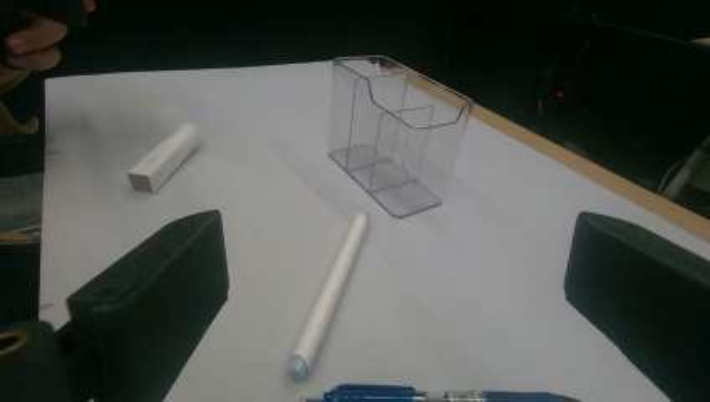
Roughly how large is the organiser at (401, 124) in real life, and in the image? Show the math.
True size ≈ 11.5 cm
Opposite edges: (369, 193), (407, 69)
Apparent size = √((407 − 369)² + (193 − 69)²) = 130 px
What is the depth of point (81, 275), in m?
0.232
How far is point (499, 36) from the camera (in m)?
1.535
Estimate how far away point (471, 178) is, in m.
0.387
